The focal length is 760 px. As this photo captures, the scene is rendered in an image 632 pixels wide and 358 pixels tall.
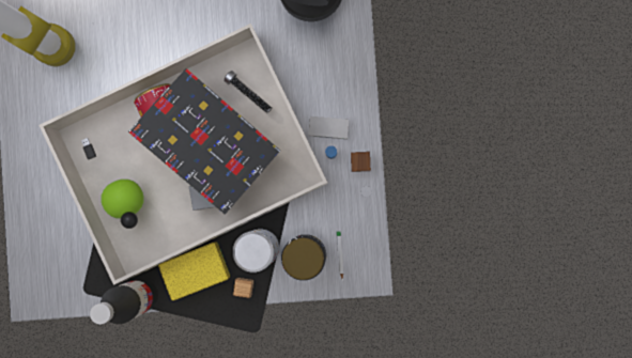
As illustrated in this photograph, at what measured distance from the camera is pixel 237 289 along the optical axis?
132.9 cm

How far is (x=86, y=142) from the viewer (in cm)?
136.5

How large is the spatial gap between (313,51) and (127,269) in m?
0.51

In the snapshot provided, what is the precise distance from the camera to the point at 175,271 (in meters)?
1.32

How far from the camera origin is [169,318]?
226.7 cm

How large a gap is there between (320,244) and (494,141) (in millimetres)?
1128

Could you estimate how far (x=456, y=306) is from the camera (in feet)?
7.34

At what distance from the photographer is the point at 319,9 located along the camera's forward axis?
1335mm

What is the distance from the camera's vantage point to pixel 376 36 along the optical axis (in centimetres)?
227.4

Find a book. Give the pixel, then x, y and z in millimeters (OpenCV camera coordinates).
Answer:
[204, 141], at (-185, -62, 1271)

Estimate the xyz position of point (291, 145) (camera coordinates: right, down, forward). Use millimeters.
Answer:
(-44, -59, 1360)

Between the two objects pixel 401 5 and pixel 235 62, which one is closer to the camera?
pixel 235 62

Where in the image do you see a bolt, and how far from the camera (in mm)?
[246, 91], 1346 mm

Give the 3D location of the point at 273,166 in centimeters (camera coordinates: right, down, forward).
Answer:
(-7.6, -2.3, 135.9)

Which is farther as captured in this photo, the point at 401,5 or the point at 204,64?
the point at 401,5

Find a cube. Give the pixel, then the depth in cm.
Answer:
(243, 288), 132.8 cm

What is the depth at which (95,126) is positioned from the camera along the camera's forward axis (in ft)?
4.50

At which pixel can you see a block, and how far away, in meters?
(328,127), 1.345 meters

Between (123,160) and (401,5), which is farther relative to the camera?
(401,5)

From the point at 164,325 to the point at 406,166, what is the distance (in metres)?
0.86

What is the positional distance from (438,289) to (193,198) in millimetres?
1127
